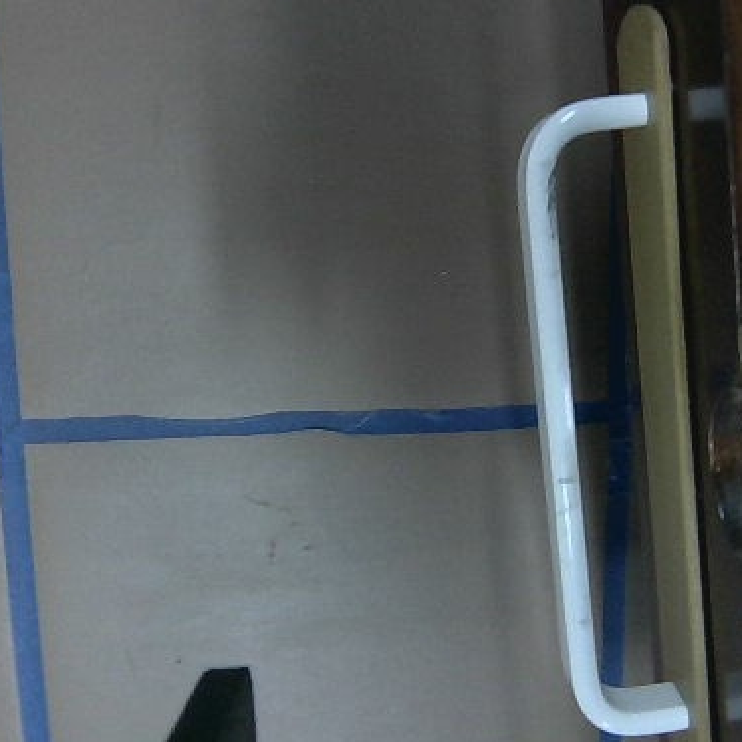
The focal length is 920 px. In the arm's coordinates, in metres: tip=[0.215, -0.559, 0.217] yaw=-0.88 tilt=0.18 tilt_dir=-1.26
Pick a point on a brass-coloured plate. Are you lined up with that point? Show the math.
Brass-coloured plate: pixel (641, 32)
Spot straight below the gripper: (397, 402)
Error right in the image ≈ 0.054 m
Error up in the image ≈ 0.127 m
Image right, in the arm's axes = (cos(yaw), sin(yaw)) = (cos(-0.88), sin(-0.88)) = (0.637, -0.771)
Image up, in the arm's axes = (-sin(yaw), cos(yaw)) = (0.771, 0.637)
Move = error right · image right + error up · image up = 0.054 · (0.637, -0.771) + 0.127 · (0.771, 0.637) = (0.132, 0.039) m
Target = tip + move = (0.215, -0.559) + (0.132, 0.039) = (0.347, -0.520) m
Distance to move = √(0.132² + 0.039²) = 0.138 m
Lined up (within 0.02 m)? 0.138 ≥ 0.02, so no
